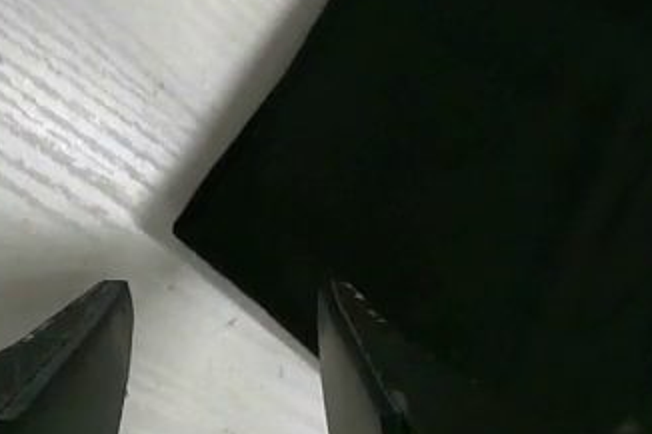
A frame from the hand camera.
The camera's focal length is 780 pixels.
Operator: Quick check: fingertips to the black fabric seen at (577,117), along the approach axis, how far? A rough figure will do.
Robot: 91 mm.
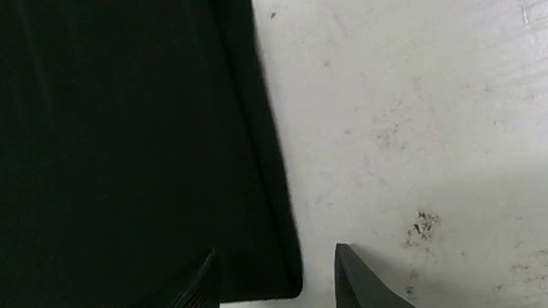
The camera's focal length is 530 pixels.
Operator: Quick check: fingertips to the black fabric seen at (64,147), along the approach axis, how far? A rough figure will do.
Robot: 74 mm.
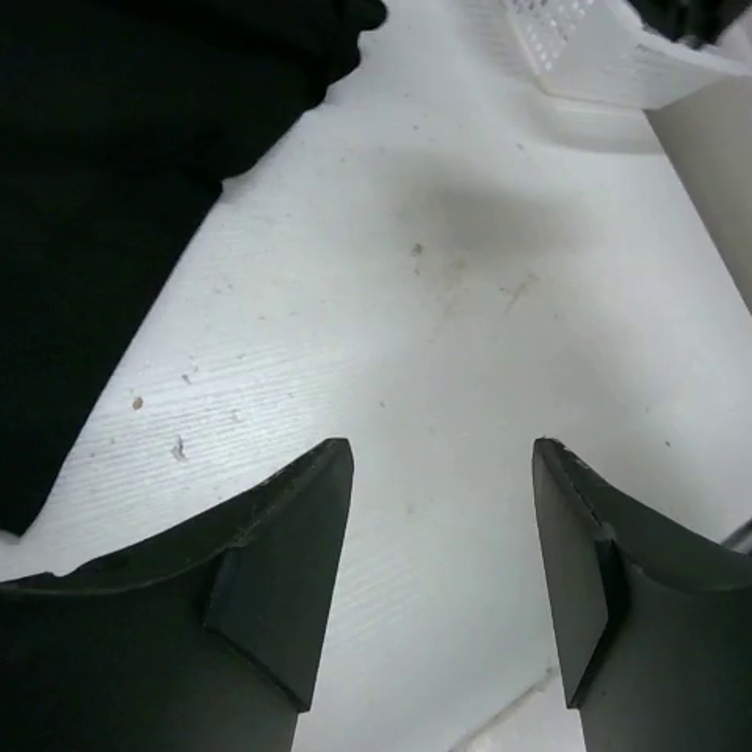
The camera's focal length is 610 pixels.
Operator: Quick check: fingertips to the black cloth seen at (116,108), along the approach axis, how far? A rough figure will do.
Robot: 233 mm.
